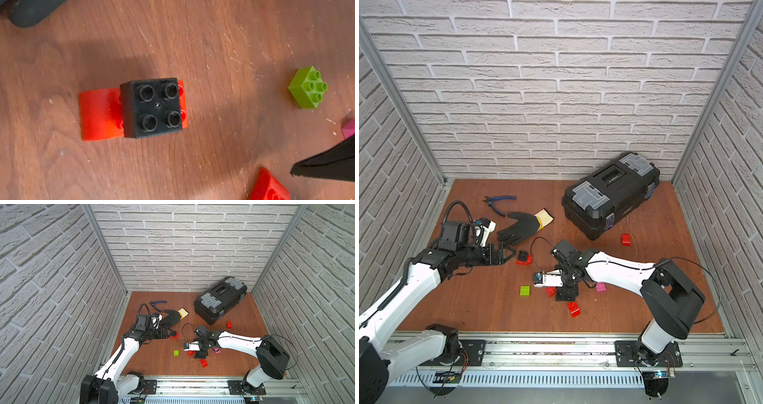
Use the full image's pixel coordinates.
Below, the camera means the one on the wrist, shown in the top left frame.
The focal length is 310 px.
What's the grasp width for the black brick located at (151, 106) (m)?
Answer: 0.036m.
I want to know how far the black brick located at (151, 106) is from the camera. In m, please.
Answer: 0.184m.
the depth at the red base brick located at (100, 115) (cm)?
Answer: 20.4cm.
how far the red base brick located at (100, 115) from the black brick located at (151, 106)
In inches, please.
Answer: 1.7in.
